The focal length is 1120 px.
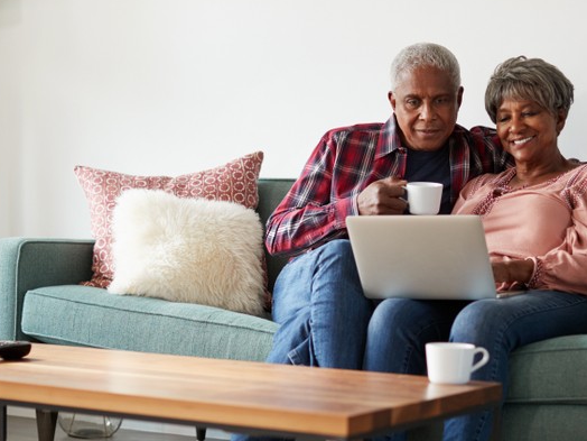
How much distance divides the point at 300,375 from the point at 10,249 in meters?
1.60

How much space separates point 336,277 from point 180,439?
57.5 inches

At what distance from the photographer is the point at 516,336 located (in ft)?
7.69

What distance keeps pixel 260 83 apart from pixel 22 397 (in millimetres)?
2095

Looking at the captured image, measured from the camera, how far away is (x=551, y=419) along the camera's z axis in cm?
235

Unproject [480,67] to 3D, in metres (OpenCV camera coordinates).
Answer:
(0.56, -0.46, 3.32)

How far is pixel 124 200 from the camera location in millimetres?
3264

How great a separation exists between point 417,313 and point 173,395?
86 cm

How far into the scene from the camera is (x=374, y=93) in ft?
11.5

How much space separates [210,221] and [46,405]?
4.83ft

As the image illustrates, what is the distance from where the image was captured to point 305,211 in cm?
292

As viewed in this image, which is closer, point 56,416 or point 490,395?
point 490,395

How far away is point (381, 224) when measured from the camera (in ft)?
7.48

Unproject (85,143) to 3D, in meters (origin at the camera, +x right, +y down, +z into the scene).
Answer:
(-0.74, -0.28, 4.07)

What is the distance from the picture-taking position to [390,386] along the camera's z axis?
1779 millimetres

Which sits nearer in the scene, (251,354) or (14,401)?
(14,401)

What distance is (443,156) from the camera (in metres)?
2.98

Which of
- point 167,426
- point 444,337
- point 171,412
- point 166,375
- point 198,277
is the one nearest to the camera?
point 171,412

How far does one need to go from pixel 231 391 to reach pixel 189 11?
2.38 m

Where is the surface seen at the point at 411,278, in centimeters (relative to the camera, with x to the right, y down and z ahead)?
(25, 12, 237)

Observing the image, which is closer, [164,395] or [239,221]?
[164,395]

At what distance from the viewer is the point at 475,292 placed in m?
2.37

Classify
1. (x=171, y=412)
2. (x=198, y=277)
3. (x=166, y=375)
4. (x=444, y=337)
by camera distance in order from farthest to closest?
(x=198, y=277)
(x=444, y=337)
(x=166, y=375)
(x=171, y=412)
